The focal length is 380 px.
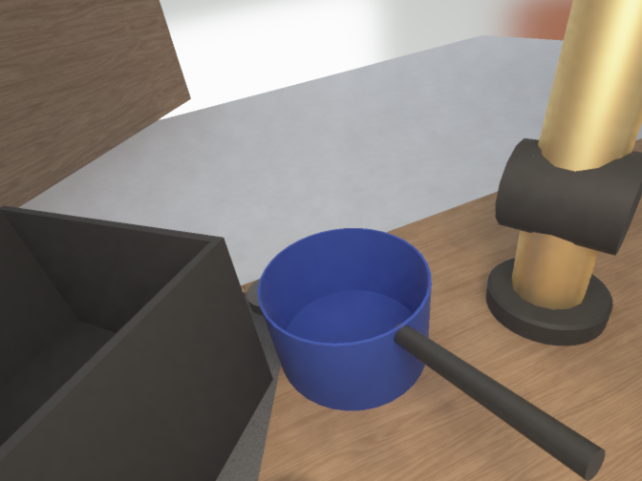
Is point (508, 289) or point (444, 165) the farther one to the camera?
point (444, 165)

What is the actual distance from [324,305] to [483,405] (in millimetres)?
297

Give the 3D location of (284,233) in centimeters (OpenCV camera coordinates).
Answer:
(-19.4, -3.9, 196.3)

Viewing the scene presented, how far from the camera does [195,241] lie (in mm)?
361

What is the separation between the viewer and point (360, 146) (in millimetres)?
2756

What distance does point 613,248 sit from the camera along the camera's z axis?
1.228 feet

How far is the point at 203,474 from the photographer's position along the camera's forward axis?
0.37m

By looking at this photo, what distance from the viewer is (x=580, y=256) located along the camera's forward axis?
0.42m

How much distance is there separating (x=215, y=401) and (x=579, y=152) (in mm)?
424

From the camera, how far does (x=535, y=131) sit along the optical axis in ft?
8.27

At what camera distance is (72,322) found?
0.61 meters

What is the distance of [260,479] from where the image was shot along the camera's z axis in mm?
387

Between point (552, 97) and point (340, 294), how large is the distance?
0.36 meters

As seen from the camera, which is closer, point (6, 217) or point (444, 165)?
point (6, 217)

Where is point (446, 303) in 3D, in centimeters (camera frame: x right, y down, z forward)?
(17.5, 8.7, 54.4)

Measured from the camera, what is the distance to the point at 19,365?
21.36 inches

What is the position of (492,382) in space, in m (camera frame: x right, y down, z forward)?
(0.129, 0.107, 0.297)

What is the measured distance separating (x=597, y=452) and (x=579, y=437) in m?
0.01

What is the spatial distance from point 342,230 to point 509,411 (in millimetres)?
300

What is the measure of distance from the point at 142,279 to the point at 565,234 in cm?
46.7
